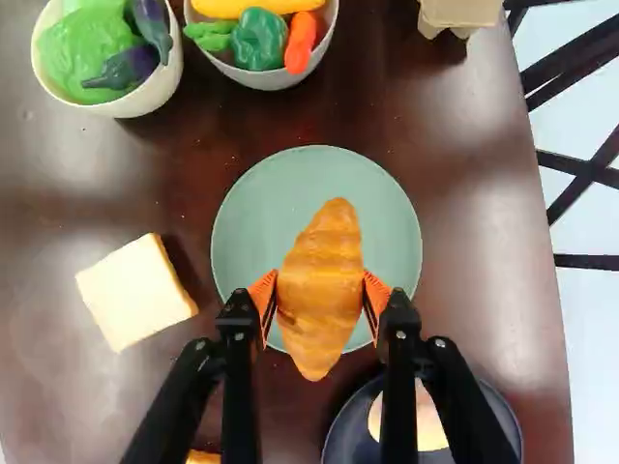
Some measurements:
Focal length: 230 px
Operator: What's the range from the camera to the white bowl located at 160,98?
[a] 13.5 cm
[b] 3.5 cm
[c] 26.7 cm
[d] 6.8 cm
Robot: c
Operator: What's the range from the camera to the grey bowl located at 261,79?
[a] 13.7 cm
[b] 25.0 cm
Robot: b
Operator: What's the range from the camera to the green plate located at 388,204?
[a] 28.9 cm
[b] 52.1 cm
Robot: a
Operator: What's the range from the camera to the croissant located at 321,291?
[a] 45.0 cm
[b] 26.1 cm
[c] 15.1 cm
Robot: c
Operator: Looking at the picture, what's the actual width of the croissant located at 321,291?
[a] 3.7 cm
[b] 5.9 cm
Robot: b
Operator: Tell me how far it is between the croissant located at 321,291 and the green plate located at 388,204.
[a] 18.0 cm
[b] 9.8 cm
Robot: a
